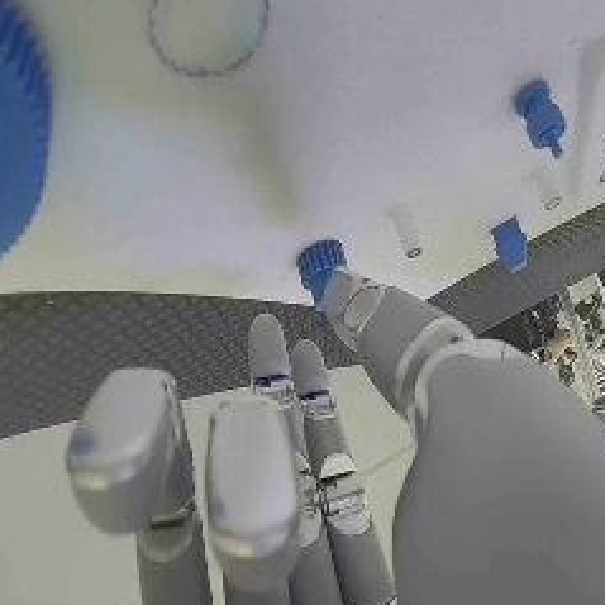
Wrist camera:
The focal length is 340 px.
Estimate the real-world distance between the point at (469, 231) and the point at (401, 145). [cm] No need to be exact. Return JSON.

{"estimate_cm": 10}

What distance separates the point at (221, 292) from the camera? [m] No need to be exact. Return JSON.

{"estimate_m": 0.16}

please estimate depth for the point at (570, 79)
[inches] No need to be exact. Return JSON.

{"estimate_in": 4}

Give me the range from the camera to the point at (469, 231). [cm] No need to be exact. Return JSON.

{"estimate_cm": 20}

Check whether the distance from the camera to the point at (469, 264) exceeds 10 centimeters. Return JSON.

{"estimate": true}

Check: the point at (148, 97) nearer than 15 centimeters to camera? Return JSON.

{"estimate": true}

